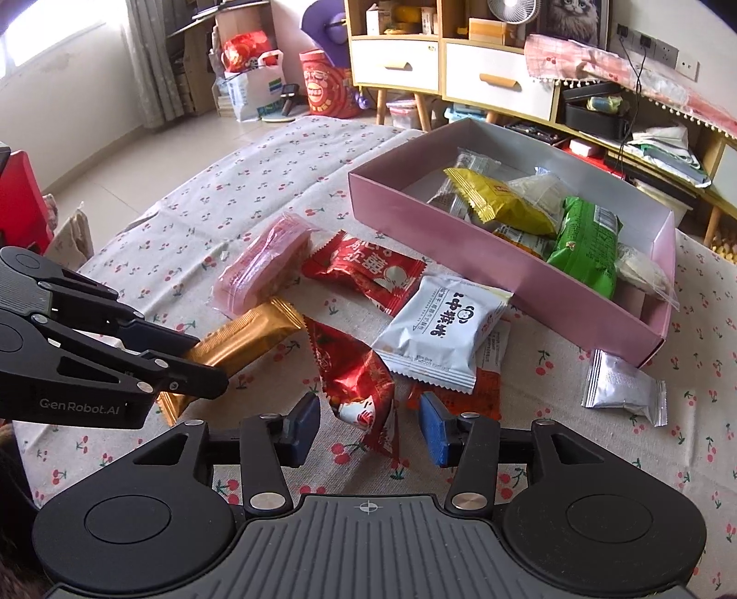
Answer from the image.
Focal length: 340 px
Please report the distance between the lens and the spot at pixel column 240, row 275. (Unit: cm) Leave out the unit. Answer: 22.0
Where in the image can you see a crumpled red packet? Answer: column 357, row 382
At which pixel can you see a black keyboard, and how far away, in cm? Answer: no black keyboard in view
